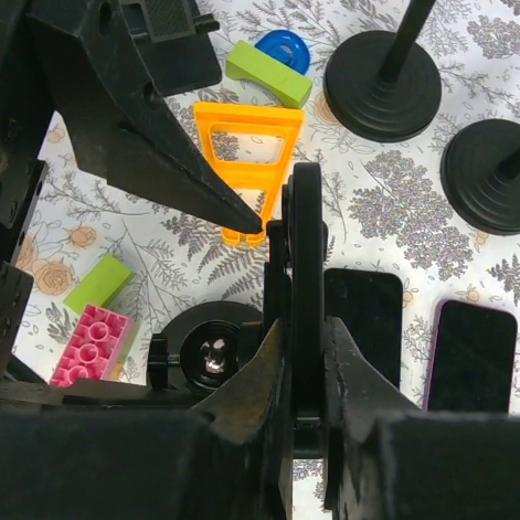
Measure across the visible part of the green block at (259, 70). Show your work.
True span: about 7.7 cm
Opposite edges: (229, 55), (308, 96)
Apparent span = sqrt((308 - 229)^2 + (96 - 55)^2) = 89 px
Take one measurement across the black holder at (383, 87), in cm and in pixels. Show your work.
True span: about 10.7 cm
Opposite edges: (324, 77), (436, 68)
Apparent span = sqrt((436 - 324)^2 + (77 - 68)^2) = 112 px
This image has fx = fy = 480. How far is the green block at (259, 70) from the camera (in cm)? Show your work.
Depth = focal length * true span / apparent span = 480 * 7.7 / 89 = 41.5 cm
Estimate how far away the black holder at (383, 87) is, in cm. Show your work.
Depth = focal length * true span / apparent span = 480 * 10.7 / 112 = 45.9 cm
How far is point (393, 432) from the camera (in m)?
0.039
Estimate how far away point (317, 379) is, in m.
0.119
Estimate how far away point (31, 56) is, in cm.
11.6
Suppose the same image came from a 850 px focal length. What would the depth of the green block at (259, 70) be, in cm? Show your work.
Depth = focal length * true span / apparent span = 850 * 7.7 / 89 = 73.5 cm
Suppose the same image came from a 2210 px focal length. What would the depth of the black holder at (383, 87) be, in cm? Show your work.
Depth = focal length * true span / apparent span = 2210 * 10.7 / 112 = 211.1 cm
